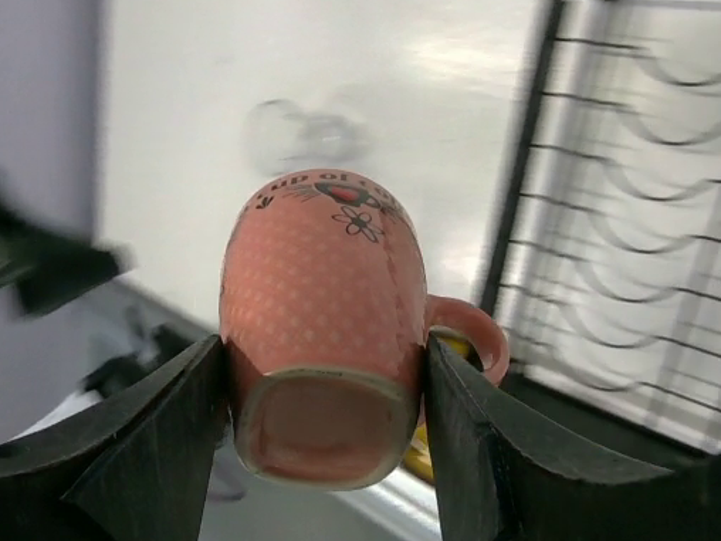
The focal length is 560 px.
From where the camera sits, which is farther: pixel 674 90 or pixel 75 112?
pixel 75 112

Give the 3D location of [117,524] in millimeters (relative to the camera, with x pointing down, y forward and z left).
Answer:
(36, 76, 34)

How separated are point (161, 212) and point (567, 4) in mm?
540

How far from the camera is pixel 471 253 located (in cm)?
48.0

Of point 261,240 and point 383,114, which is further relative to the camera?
point 383,114

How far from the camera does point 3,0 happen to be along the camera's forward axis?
2.036 ft

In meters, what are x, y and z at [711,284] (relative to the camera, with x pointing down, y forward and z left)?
(0.009, 0.363, -0.225)

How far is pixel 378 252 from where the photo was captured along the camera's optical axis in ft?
0.504

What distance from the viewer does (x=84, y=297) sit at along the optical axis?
84.1cm

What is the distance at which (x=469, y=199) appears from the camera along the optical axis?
474mm

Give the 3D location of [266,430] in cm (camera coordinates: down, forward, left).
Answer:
(4.0, 13.9, 2.4)

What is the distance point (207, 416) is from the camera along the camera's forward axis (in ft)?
0.411

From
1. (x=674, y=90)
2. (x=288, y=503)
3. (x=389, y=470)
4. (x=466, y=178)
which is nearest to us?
(x=389, y=470)

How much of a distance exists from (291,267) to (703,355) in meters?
0.337

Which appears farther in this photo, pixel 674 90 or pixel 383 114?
pixel 383 114

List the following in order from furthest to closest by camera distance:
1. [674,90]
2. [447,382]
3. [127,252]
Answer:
[127,252]
[674,90]
[447,382]

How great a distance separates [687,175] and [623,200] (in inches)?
1.60

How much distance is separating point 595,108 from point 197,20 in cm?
46.0

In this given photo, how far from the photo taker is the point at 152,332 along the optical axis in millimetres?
777

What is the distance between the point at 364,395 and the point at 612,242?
31.8 centimetres

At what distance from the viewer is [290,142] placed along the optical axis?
1.913ft

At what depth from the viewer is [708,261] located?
0.362 meters
